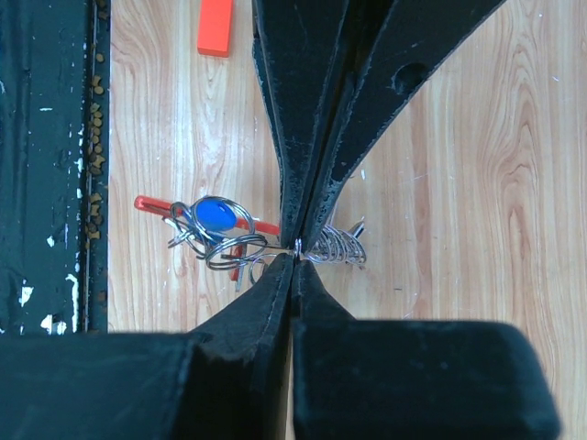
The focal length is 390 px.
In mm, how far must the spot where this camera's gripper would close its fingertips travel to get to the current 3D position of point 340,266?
194

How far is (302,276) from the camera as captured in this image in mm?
121

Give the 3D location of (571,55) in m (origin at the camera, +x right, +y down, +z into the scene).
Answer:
(0.276, -0.163, 0.374)

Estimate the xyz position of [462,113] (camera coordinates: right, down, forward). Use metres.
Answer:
(0.158, -0.099, 0.358)

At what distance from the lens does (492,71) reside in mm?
364

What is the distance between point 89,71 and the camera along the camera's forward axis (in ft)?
1.071

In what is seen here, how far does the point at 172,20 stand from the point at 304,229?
0.280 m

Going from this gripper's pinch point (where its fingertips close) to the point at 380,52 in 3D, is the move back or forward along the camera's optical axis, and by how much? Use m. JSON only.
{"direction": "back", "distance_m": 0.065}

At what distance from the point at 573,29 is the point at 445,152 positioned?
7.51 inches

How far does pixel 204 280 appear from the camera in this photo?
326 mm

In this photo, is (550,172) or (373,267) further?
(550,172)

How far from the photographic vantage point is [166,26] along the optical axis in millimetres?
331

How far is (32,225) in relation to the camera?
313 mm

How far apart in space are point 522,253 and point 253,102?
11.12 inches

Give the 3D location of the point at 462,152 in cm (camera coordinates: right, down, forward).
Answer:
(15.7, -6.2, 35.7)

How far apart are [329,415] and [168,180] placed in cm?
31.8

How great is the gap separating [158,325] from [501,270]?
1.003 feet

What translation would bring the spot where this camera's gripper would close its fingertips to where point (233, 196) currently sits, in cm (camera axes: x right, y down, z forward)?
(-5.0, -3.7, 18.2)

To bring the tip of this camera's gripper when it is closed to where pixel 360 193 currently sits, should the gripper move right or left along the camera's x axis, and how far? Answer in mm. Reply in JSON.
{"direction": "right", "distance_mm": 59}

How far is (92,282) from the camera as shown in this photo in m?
0.325

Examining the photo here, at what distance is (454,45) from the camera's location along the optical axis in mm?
81

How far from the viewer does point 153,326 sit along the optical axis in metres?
0.319

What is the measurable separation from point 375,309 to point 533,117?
23.9 centimetres

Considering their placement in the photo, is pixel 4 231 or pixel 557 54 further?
pixel 557 54
